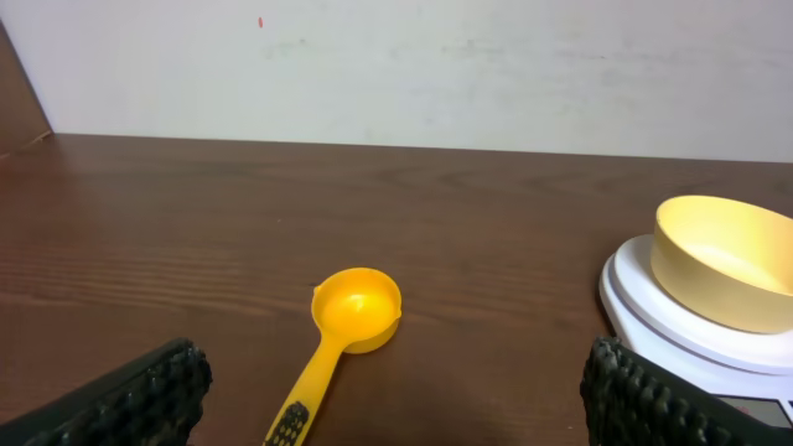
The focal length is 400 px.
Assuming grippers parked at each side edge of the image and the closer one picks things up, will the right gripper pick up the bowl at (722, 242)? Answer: yes
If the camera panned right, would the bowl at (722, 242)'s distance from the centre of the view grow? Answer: no
